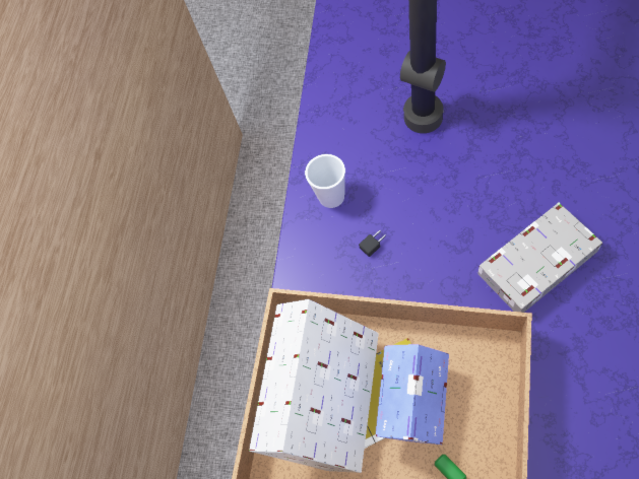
Estimate depth: the charger at (371,244). Give it in m. Tell me briefly. -> Approximately 1.147 metres.
Tell me the distance from the camera to the cup at (327,176). Give it in m. Tell me briefly. -> Close to 1.197 metres.
Report the depth value at the box at (538,258). Give it in m. Answer in a sentence. -> It's roughly 1.072 metres from the lens.
please estimate depth for point (444,234)
Give it in m. Tell me briefly. -> Close to 1.153 metres.
Point (414,397) and point (244,53): which one is nearer to the camera? Answer in a sentence. -> Point (414,397) is closest.
Point (254,126) farther than point (4,46) by in m? Tell me briefly. -> 1.143 metres farther.
Give me the depth of point (629,230). Give it in m. Tell me briefly. -> 1.109 metres.
